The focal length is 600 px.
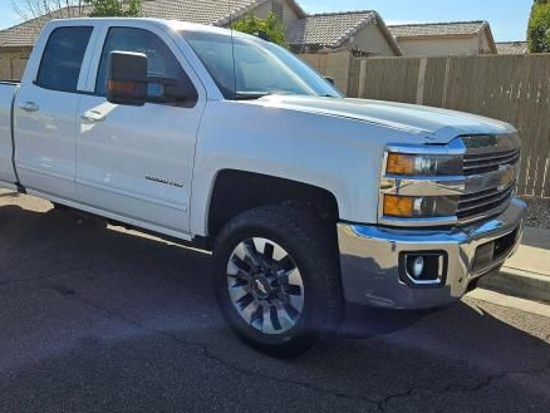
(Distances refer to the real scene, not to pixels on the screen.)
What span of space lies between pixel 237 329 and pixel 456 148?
170cm

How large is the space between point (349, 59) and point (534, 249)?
465 cm

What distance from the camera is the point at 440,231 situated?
3255mm

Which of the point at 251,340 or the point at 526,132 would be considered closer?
the point at 251,340

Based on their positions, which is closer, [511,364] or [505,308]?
[511,364]

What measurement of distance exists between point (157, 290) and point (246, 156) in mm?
1704

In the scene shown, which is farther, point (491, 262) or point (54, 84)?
point (54, 84)

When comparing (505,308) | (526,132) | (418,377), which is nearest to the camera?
(418,377)

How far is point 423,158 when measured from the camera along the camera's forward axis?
3.14 m

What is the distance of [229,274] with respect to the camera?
12.4 feet

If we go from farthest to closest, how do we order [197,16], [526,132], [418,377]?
[197,16], [526,132], [418,377]

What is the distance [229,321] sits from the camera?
3828mm

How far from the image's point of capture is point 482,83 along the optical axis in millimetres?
8360

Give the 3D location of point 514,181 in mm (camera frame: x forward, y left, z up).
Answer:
(4165, -1616, 169)

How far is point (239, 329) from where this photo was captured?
3.77 m

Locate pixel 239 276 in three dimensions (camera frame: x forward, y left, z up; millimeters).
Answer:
(3747, 225, -439)

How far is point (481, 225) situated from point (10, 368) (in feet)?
9.29

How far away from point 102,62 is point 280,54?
143 centimetres

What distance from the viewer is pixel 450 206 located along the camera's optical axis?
3266 mm

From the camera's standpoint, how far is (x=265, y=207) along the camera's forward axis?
363 cm

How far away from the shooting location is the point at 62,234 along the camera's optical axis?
20.5 ft

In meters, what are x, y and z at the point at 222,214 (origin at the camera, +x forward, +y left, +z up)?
(3.97, 0.35, -0.05)

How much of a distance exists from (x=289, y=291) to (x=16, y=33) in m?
34.5
